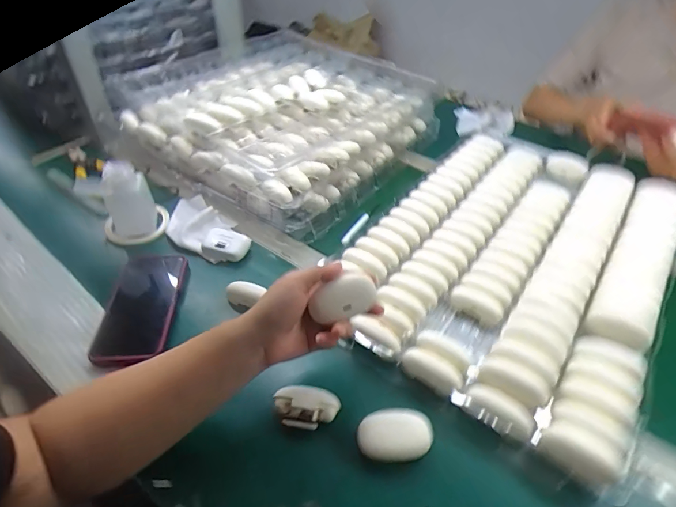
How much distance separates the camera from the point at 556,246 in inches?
23.50

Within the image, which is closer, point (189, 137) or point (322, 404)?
point (322, 404)

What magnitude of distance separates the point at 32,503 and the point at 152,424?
10.7 cm

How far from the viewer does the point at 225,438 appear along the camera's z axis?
16.08 inches

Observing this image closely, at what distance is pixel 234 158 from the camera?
63.1 cm

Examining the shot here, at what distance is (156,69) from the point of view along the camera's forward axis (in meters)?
0.847

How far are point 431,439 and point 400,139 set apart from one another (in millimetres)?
537

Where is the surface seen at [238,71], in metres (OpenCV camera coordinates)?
(-0.205, -0.377, 0.866)

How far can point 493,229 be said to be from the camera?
636mm

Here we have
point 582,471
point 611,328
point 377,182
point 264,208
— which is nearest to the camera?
point 582,471

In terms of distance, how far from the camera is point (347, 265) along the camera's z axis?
1.814 feet

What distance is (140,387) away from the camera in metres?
0.367

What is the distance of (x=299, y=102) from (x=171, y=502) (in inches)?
23.36

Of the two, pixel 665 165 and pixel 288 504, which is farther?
pixel 665 165

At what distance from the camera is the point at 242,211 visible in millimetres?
635

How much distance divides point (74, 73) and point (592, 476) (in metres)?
0.894

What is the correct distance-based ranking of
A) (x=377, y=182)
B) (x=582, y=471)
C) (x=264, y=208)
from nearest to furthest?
(x=582, y=471) < (x=264, y=208) < (x=377, y=182)

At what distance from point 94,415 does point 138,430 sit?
40 mm

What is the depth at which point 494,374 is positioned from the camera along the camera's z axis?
0.431 metres

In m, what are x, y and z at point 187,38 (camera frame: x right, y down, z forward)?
(-0.310, -0.441, 0.861)

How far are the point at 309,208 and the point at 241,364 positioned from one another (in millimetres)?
308

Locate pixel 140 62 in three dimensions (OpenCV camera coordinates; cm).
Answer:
(-38.8, -37.6, 82.4)

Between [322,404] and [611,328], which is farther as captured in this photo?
[611,328]
